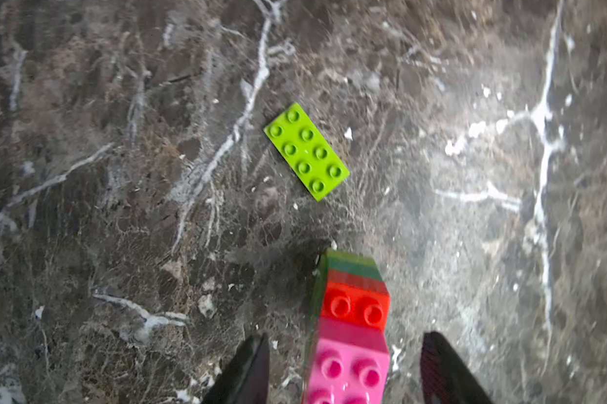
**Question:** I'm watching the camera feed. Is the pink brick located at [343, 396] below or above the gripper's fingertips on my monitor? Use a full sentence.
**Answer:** In the image, the pink brick located at [343, 396] is below the gripper's fingertips.

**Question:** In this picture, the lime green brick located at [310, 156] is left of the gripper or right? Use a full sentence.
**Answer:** To center on the lime green brick located at [310, 156], the arm must translate left.

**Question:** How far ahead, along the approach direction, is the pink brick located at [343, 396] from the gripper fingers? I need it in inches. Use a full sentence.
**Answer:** The pink brick located at [343, 396] lies ahead of the gripper tips, along the gripper axis, by 0.7 in.

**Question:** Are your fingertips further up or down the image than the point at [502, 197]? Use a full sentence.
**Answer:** The fingertips are further down in the image.

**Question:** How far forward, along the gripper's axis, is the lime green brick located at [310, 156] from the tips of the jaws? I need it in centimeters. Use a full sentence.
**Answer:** The forward distance from the fingertips along the gripper's axis to the lime green brick located at [310, 156] is 15.6 cm.

